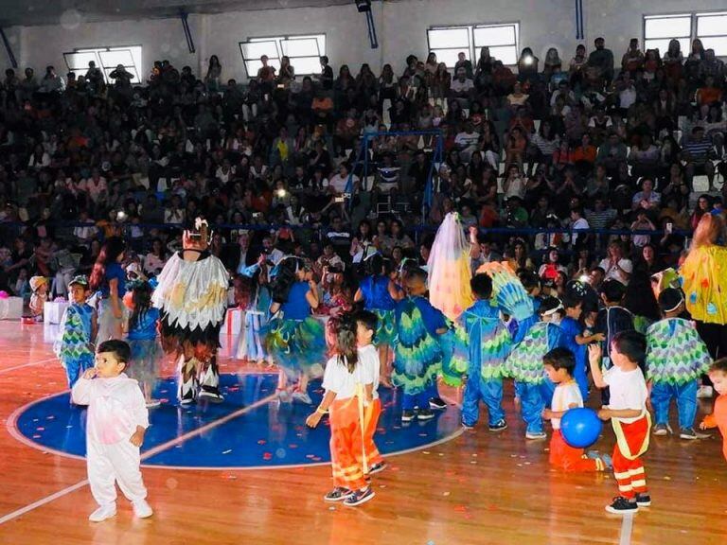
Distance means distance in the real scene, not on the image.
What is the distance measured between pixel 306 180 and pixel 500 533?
11.7 m

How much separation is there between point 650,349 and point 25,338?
8.64 m

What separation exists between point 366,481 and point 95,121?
15592mm

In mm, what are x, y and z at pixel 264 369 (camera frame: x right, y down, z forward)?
(-1058, 1038, 10172)

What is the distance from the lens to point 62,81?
22.6 metres

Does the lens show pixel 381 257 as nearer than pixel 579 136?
Yes

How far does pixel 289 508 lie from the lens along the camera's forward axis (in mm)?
5355

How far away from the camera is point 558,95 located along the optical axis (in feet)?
52.3

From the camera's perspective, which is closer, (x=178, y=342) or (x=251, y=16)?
(x=178, y=342)

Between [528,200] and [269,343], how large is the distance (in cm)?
687

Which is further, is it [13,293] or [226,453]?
[13,293]

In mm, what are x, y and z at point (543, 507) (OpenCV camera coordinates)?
(1028, 1340, 5418)

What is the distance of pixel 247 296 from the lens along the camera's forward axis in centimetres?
1017

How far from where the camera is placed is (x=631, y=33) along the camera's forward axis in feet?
60.2

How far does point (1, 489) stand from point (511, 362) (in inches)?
143

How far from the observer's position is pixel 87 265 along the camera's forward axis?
1452 cm

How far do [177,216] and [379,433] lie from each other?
973 centimetres

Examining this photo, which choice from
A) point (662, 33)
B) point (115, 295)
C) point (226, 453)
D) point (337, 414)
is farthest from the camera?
point (662, 33)

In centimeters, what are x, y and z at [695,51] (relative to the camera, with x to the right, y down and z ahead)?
(570, -380, 1633)

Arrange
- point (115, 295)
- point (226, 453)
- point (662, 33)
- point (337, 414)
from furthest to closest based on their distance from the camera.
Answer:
point (662, 33)
point (115, 295)
point (226, 453)
point (337, 414)

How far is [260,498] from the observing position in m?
5.54

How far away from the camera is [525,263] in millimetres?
11312

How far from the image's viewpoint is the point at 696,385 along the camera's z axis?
7113 mm
